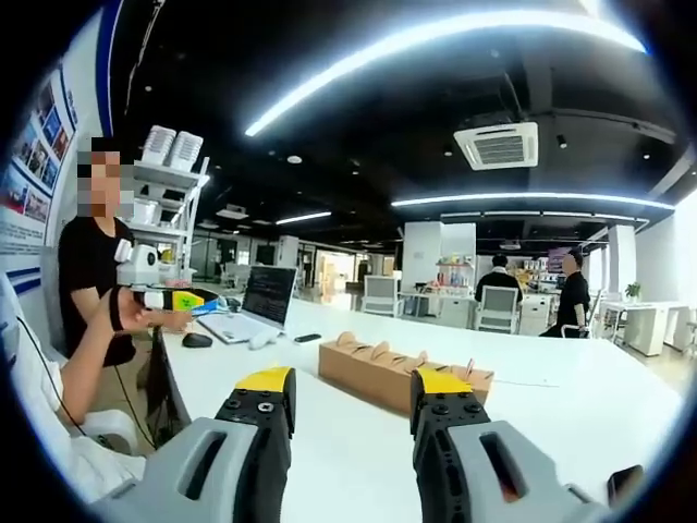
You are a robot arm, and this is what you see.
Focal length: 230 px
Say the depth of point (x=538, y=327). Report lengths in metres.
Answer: 2.19
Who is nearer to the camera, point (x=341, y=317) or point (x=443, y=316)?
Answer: point (x=341, y=317)
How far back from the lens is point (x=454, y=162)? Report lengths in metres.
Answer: 2.87
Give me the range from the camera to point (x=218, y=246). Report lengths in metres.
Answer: 5.11
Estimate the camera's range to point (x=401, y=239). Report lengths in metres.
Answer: 5.41
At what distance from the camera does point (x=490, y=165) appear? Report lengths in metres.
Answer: 2.26
